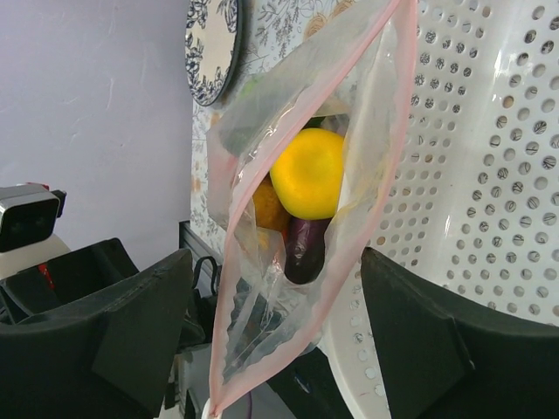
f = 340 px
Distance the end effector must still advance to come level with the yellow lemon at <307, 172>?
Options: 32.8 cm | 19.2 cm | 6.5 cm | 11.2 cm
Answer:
11.2 cm
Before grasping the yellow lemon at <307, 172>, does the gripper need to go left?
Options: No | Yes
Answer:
No
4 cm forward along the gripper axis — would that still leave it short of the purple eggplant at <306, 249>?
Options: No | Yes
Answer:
Yes
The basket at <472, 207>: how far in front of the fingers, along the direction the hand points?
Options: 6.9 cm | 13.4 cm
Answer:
6.9 cm
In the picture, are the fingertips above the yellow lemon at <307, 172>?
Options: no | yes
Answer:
no
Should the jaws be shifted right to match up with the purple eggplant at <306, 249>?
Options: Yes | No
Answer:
Yes
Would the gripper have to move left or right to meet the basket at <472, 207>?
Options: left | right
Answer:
right
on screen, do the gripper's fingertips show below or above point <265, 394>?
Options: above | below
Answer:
above
